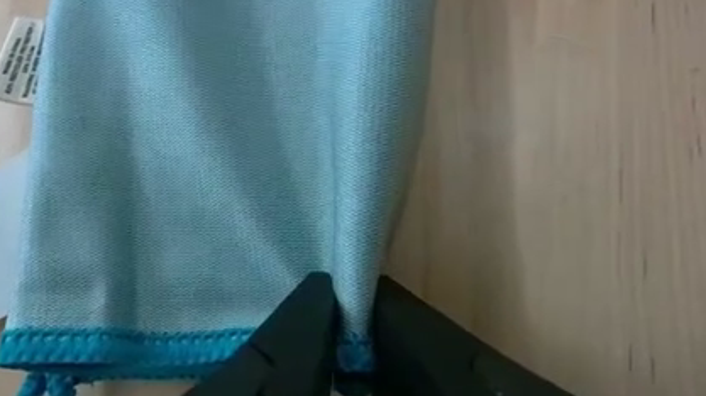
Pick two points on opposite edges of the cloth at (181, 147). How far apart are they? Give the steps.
Physical span ≈ 7.4 cm
Edges: (35, 125), (403, 181)
Span in pixels = √((403 − 35)² + (181 − 125)²) = 372 px
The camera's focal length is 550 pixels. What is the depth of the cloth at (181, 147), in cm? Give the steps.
Distance from the camera = focal length × physical span / span in pixels = 550 × 7.4 / 372 = 10.9 cm
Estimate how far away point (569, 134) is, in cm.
9.2
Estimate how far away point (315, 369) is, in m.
0.067
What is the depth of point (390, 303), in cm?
9.0
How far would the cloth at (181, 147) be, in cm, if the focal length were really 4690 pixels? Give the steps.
Distance from the camera = focal length × physical span / span in pixels = 4690 × 7.4 / 372 = 93.3 cm
